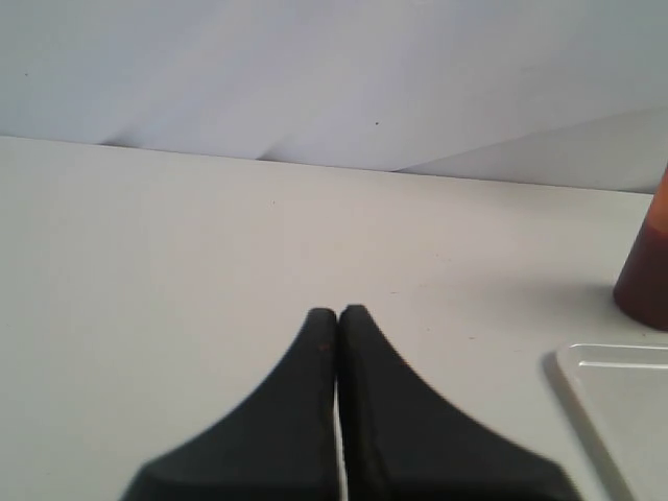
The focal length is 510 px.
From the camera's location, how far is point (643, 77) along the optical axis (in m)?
0.624

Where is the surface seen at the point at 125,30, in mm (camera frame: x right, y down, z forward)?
(-225, -215, 566)

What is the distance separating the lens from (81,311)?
37.6cm

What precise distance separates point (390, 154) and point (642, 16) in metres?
0.320

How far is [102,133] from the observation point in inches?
25.03

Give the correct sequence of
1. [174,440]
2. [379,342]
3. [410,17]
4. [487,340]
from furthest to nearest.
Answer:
[410,17] → [487,340] → [174,440] → [379,342]

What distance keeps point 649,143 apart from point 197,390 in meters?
0.651

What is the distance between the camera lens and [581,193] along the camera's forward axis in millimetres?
682

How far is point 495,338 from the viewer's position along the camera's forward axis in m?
0.391

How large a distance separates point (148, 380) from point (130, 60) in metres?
0.400

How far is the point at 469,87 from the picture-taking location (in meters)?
0.623

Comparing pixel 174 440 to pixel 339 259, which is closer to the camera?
pixel 174 440

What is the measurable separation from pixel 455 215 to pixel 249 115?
27.4 centimetres

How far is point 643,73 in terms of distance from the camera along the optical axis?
2.034 ft

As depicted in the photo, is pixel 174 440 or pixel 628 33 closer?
pixel 174 440

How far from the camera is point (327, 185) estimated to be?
1.997ft

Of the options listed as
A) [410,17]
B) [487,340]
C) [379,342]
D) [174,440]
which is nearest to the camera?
[379,342]

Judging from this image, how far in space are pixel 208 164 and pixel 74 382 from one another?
351mm

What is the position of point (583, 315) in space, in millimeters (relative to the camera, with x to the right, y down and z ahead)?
(210, 74, 433)

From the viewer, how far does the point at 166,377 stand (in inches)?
13.00

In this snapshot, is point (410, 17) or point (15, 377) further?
point (410, 17)

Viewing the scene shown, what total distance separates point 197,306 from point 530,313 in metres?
0.268

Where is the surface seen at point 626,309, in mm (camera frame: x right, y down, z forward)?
(249, 69, 439)
